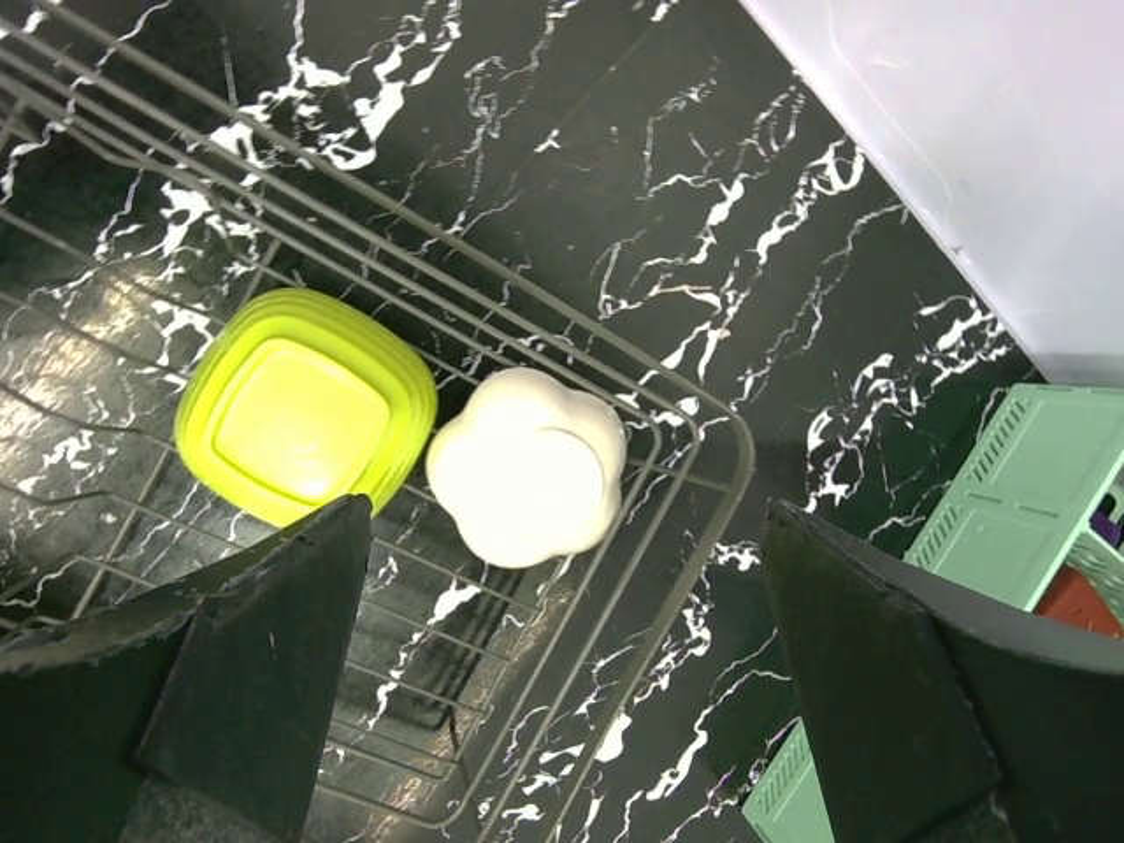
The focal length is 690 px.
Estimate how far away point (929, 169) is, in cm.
38.1
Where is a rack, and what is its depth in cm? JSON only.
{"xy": [469, 650], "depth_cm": 37.4}
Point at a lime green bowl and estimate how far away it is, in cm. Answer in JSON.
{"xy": [306, 408], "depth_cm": 27.2}
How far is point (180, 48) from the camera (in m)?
0.31
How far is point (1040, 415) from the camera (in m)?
0.41
